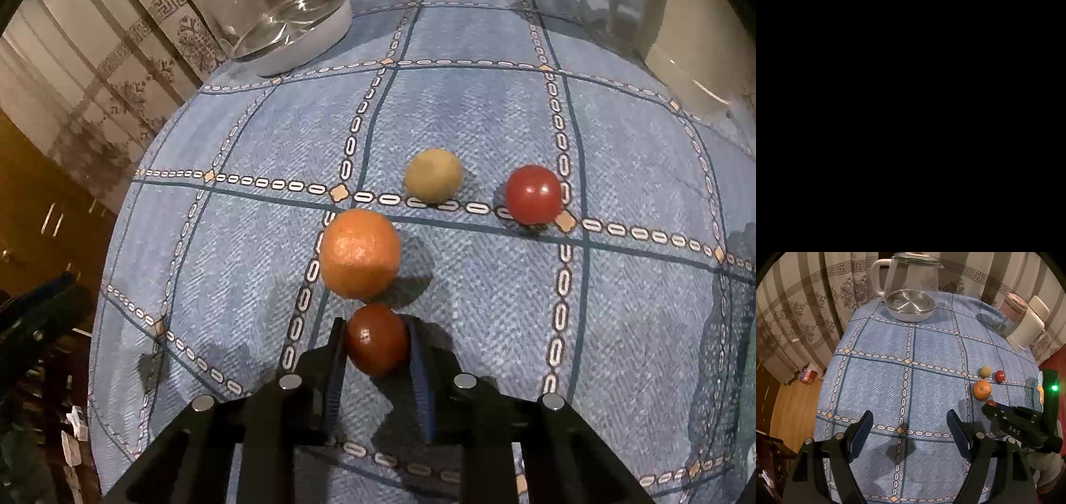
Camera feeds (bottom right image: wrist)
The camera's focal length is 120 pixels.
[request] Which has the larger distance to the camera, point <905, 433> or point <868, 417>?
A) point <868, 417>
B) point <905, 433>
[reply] B) point <905, 433>
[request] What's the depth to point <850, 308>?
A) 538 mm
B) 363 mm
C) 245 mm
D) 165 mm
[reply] B) 363 mm
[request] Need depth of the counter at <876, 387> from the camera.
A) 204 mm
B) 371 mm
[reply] A) 204 mm
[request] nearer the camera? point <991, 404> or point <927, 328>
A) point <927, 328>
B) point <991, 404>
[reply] B) point <991, 404>
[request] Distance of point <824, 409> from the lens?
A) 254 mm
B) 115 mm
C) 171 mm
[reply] C) 171 mm
